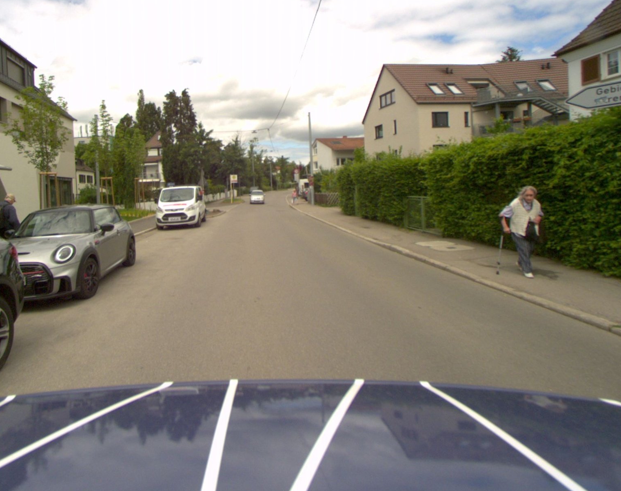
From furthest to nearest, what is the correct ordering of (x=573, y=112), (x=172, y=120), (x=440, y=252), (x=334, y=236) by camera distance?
(x=172, y=120)
(x=334, y=236)
(x=440, y=252)
(x=573, y=112)

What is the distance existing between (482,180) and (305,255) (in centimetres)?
442

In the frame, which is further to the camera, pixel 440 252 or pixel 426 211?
pixel 426 211

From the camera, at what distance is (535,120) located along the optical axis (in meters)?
35.3

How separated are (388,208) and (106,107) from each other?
15.5 m

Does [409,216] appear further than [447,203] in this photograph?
Yes

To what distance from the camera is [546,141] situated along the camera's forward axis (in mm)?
7485

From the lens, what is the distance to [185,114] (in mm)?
40666

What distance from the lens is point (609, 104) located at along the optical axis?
6.29 meters

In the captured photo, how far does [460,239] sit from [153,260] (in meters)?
8.20

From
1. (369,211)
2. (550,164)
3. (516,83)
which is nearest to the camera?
(550,164)

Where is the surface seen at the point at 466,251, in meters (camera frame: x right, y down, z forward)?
(3.60, 0.08, 10.02)

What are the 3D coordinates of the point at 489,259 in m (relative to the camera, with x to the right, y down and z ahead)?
(3.62, 0.23, 8.90)

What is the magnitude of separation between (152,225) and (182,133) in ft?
88.4

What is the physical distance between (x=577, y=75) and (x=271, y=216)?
17.2 m

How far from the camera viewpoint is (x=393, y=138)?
36.1m

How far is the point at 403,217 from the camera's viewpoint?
14516 millimetres

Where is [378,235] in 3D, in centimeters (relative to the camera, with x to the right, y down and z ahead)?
(226, -42, 1406)

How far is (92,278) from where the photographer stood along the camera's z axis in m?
5.37

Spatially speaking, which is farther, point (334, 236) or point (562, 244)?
point (334, 236)

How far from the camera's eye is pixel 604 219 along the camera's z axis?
690cm

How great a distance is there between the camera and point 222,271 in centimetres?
779

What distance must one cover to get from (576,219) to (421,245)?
13.2ft
